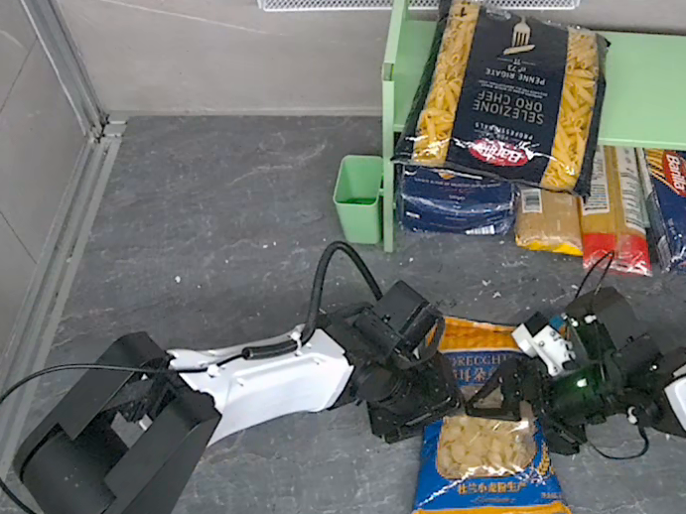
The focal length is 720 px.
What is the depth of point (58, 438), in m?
0.477
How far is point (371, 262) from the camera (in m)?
1.044
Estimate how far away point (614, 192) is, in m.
0.927
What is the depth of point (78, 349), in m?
0.963
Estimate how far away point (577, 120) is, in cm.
79.5
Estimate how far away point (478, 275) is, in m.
1.030
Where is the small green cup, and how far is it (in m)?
(357, 187), 1.089 m
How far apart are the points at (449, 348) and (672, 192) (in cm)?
34.3
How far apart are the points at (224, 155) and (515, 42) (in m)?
0.558
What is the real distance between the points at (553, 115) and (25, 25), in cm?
79.5
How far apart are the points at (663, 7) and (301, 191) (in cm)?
62.5
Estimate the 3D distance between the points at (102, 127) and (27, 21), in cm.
23.2
